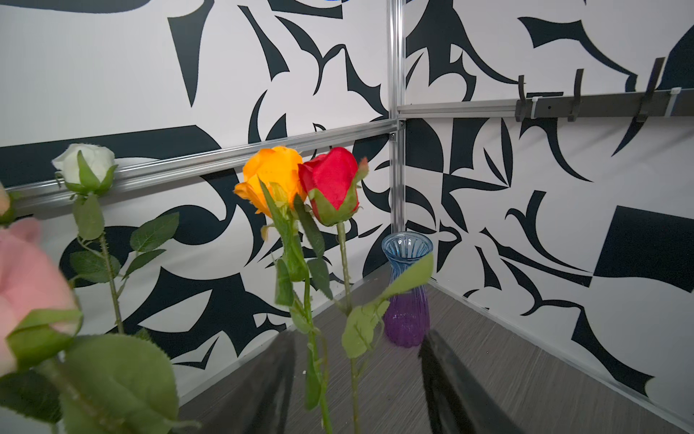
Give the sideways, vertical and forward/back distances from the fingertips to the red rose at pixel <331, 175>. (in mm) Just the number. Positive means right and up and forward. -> [-18, 19, 132]
